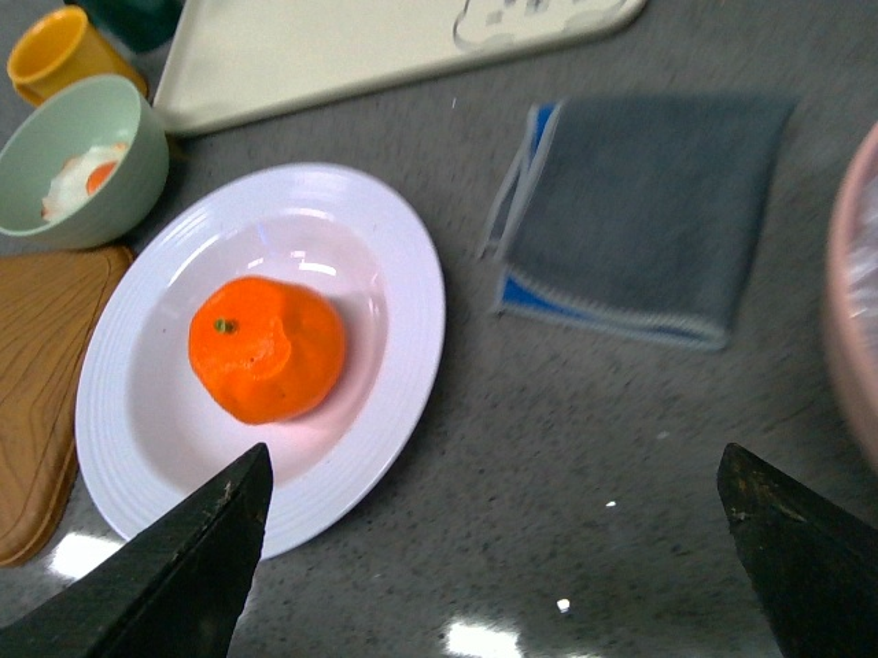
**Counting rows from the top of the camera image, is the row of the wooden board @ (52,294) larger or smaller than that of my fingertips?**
smaller

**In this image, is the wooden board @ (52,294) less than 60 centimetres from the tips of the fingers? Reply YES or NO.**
YES

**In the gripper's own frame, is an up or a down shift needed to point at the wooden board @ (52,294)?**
down

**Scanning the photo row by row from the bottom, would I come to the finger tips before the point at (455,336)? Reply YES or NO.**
YES

